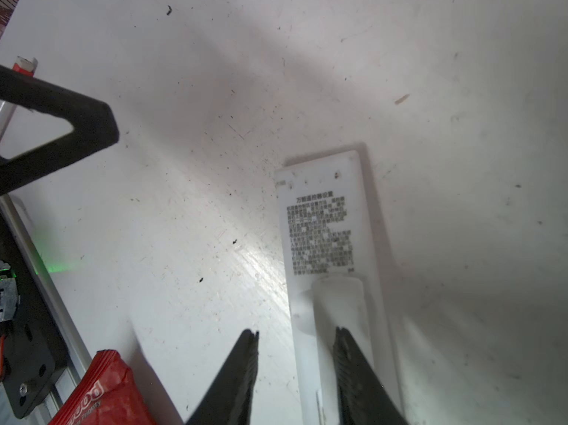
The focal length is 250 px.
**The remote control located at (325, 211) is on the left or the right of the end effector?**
Right

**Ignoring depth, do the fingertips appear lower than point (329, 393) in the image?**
No

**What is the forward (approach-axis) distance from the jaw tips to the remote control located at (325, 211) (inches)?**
1.9 in

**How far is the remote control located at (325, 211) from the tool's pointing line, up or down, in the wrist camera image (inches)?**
Up: 1.0 in

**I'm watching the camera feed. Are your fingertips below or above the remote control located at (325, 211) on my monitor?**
Below

